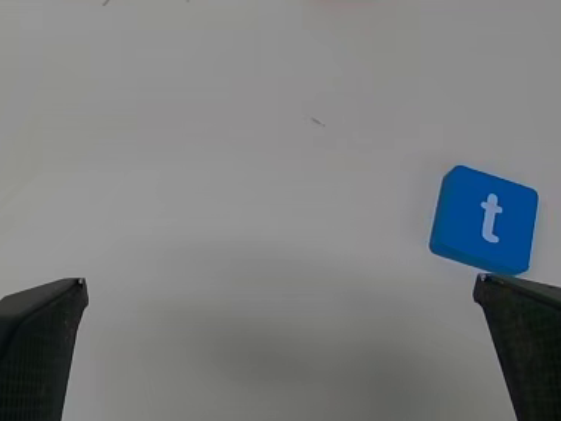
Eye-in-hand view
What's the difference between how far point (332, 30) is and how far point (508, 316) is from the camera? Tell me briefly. 134 millimetres, approximately.
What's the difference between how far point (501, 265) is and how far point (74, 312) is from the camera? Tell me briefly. 103 millimetres, approximately.
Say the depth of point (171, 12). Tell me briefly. 220 millimetres from the camera.
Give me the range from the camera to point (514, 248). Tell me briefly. Roughly 202 millimetres.
